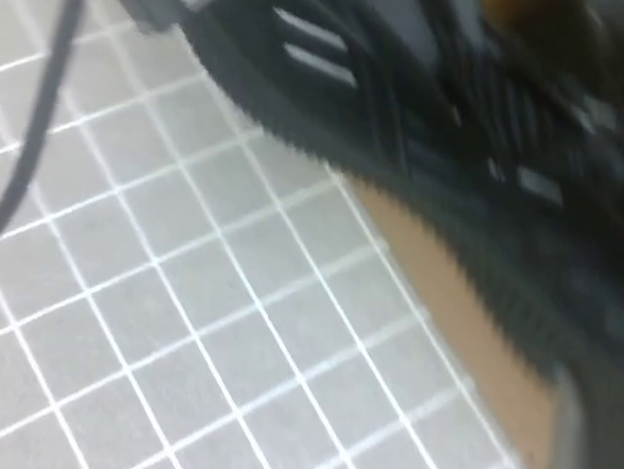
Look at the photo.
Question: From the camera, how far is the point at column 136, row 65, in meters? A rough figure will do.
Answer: 0.53 meters from the camera.

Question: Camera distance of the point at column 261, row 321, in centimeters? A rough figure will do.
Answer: 48 centimeters, roughly.

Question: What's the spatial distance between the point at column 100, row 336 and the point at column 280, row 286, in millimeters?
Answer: Roughly 101 millimeters in a straight line.

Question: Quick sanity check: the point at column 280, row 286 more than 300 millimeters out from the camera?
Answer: yes

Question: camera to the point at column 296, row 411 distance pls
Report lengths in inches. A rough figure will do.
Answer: Its depth is about 18 inches.

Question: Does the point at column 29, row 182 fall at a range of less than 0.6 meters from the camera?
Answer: yes

